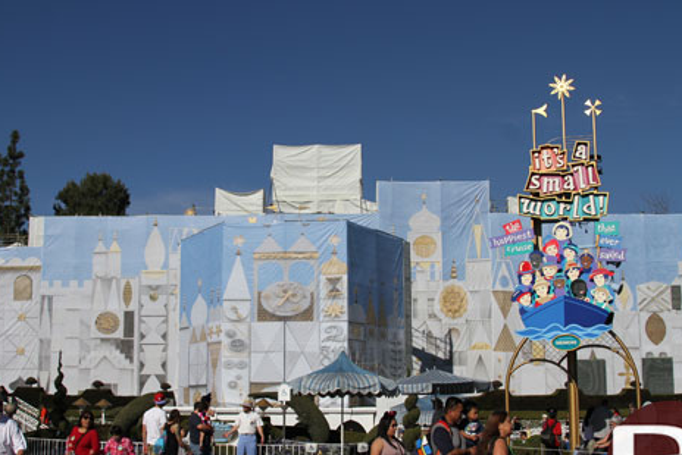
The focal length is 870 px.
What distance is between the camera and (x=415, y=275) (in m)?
48.8

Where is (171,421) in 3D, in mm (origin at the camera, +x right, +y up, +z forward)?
(-3203, -3677, 16223)

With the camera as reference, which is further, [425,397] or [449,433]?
[425,397]

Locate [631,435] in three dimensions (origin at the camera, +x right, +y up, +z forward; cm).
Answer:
(435, -313, 1322)

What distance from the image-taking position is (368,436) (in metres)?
24.7

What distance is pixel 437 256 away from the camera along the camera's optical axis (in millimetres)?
49065

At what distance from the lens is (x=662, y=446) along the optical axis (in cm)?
1357

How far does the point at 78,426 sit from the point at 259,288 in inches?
1064

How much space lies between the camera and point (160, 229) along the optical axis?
49.7 m

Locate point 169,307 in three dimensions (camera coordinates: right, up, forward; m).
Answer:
(-9.61, -4.50, 48.43)

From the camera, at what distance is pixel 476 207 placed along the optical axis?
49782 mm

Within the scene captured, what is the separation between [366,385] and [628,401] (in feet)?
79.8

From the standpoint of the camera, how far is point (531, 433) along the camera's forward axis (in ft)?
97.9

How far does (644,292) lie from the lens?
49017 mm

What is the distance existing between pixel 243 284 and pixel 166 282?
31.6 ft

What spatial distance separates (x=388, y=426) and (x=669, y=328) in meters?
40.9

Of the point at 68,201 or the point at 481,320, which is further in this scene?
the point at 68,201

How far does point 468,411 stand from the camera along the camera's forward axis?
37.7ft

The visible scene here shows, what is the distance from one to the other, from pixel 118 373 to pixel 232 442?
87.1ft

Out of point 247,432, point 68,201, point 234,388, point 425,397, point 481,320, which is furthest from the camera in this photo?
point 68,201

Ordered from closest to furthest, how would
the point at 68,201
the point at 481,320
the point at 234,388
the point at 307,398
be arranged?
the point at 307,398, the point at 234,388, the point at 481,320, the point at 68,201

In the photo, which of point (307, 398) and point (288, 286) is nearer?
point (307, 398)

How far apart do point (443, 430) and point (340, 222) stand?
104ft
